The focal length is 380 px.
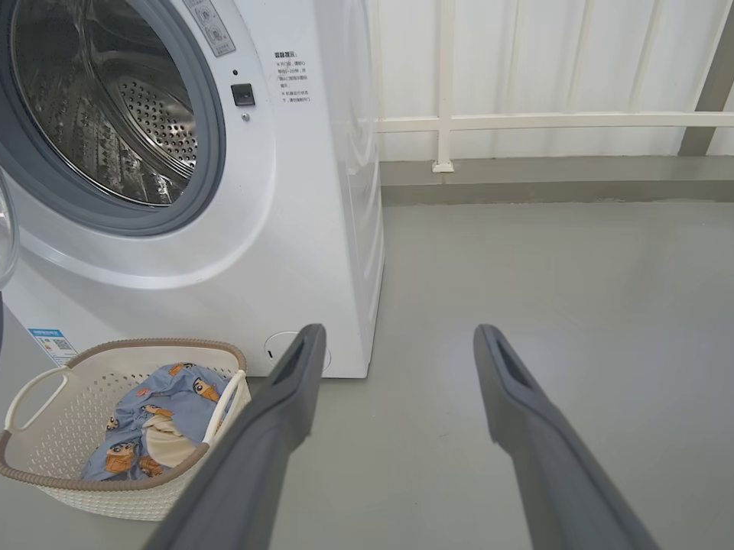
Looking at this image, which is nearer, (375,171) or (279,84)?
(279,84)

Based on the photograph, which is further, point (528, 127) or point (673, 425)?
point (528, 127)

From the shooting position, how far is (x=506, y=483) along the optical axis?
462 millimetres

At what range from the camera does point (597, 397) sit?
1.800ft

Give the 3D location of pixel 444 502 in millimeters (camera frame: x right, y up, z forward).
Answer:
(94, -275, 454)

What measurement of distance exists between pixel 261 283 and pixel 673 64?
1.247 metres

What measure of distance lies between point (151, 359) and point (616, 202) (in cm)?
121.4

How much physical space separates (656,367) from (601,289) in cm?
21.0

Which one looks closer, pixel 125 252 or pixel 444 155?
pixel 125 252

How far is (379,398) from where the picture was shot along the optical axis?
589 millimetres

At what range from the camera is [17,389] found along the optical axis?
0.679m

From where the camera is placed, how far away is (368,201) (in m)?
0.638

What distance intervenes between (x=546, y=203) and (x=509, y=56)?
0.430m

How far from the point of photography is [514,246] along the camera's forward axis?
925 mm

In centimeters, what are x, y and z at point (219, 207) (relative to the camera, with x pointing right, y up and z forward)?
(-17.8, 8.2, 46.7)

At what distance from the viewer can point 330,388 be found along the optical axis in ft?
2.003

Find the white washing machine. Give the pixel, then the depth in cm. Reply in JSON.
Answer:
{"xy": [311, 228], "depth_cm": 44.7}

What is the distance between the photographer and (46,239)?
1.701 feet
